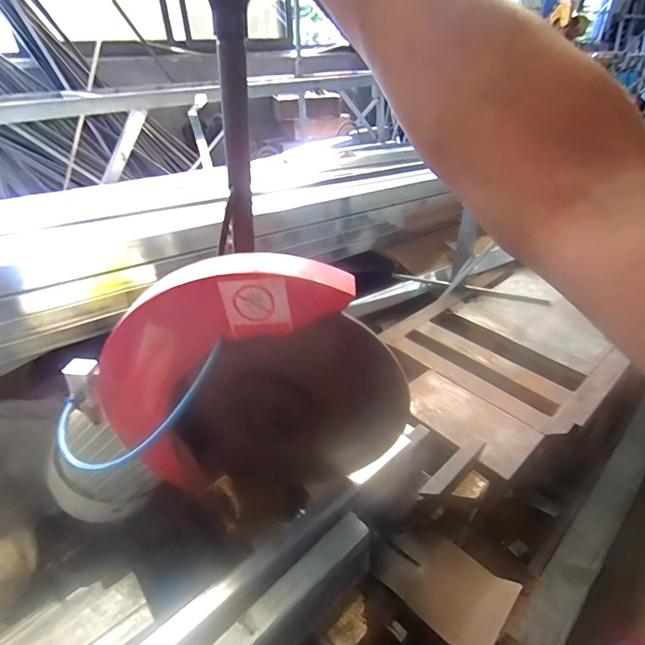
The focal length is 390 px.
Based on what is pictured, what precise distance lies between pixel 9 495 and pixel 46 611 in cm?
20.1

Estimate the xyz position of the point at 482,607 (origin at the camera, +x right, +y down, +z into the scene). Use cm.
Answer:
(17.3, 30.8, 42.1)

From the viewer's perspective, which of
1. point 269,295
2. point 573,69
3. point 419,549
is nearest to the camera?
point 573,69

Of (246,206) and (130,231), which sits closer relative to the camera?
(246,206)

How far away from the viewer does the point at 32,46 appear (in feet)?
6.664

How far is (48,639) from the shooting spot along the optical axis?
1.545 ft

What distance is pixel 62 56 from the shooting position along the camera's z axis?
208.8 cm

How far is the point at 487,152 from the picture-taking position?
0.693 feet

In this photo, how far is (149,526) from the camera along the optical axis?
2.072 ft

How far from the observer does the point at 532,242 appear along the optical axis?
0.702ft

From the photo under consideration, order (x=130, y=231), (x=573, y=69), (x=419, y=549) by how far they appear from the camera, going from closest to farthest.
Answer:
1. (x=573, y=69)
2. (x=419, y=549)
3. (x=130, y=231)

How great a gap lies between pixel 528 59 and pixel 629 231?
0.323 ft

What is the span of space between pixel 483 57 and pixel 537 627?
0.937 metres

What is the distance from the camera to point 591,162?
0.632 ft

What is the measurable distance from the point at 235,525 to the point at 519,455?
43.7 centimetres

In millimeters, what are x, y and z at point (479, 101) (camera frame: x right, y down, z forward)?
(82, -116, 205)

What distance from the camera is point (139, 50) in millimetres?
2240

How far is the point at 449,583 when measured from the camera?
1.465ft

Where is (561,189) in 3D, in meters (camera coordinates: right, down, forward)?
(0.122, -0.068, 0.199)

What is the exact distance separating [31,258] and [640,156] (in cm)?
97.5

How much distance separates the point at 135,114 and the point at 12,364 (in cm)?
106.2

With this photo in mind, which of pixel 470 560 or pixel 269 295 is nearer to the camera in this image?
pixel 269 295

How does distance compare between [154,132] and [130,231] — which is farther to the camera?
[154,132]
